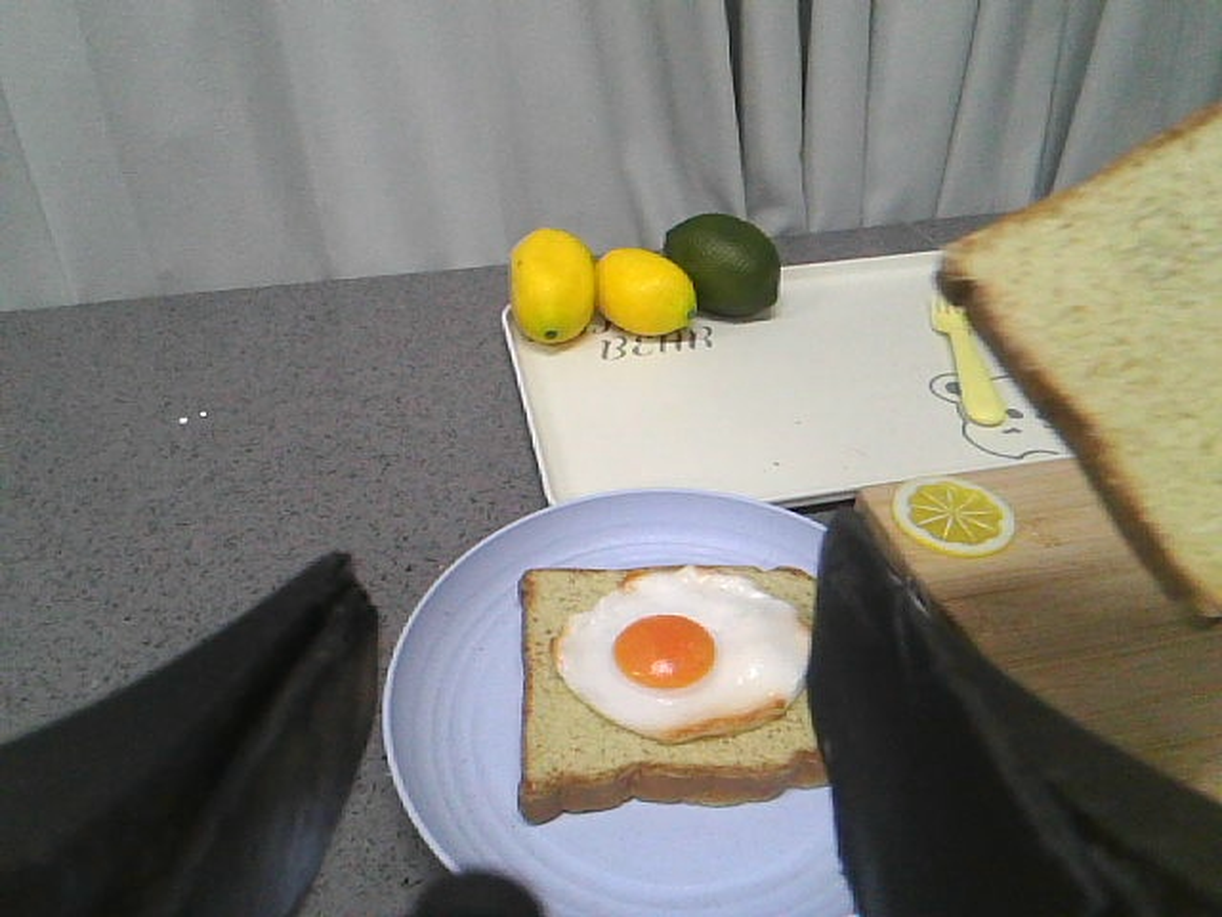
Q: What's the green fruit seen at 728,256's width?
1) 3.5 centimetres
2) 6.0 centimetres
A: 2
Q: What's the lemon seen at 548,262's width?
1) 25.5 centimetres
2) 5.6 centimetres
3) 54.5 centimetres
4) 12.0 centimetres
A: 2
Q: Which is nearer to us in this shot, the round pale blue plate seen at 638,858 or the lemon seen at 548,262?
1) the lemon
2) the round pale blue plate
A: 2
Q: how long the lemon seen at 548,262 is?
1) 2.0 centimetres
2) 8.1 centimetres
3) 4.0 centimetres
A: 2
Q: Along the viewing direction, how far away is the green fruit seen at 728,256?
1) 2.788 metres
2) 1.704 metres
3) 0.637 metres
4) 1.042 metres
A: 3
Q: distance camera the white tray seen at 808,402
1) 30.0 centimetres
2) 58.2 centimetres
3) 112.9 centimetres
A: 2
